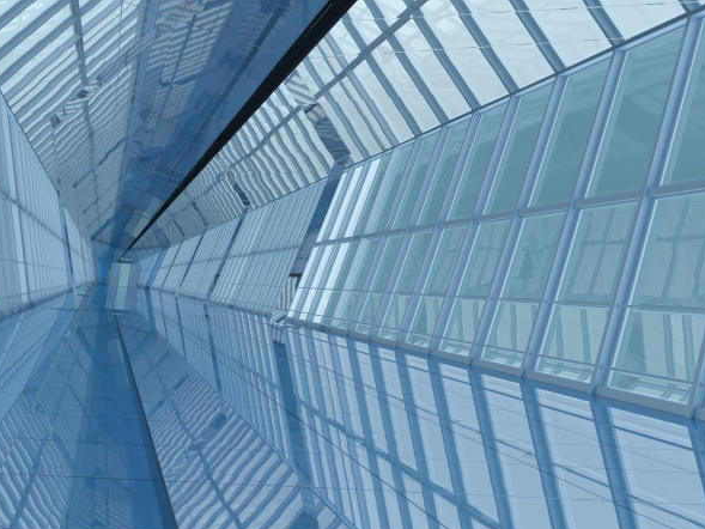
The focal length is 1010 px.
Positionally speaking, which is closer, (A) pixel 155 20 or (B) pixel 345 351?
(A) pixel 155 20

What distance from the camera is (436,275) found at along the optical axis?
3486 cm

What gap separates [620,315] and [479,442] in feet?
18.3

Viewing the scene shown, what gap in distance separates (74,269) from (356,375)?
110 ft

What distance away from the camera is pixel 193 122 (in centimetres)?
1929

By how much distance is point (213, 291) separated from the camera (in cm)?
4440

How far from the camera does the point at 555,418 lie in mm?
8791

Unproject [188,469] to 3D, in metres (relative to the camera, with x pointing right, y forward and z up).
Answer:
(-0.73, 4.98, -0.87)

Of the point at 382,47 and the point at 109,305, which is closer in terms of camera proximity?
the point at 382,47

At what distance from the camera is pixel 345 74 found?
46.1 ft

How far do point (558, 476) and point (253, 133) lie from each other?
1479 centimetres

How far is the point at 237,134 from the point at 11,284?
16.4ft

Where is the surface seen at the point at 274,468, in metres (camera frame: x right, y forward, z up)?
(-0.36, 5.22, -0.90)

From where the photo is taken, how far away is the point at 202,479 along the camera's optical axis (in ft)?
15.7

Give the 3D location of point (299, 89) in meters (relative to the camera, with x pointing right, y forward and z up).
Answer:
(-0.78, 14.90, 2.51)

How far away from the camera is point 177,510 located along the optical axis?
412cm

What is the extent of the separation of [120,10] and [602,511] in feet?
31.2

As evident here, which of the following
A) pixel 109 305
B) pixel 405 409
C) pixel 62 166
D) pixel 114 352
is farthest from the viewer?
pixel 62 166

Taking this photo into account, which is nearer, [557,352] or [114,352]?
[114,352]

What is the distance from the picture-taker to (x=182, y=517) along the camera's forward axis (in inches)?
158

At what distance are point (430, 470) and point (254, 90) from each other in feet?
33.3

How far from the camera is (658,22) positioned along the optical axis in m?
12.6

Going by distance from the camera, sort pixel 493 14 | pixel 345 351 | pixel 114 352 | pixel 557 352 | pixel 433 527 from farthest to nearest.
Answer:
pixel 557 352, pixel 345 351, pixel 114 352, pixel 493 14, pixel 433 527
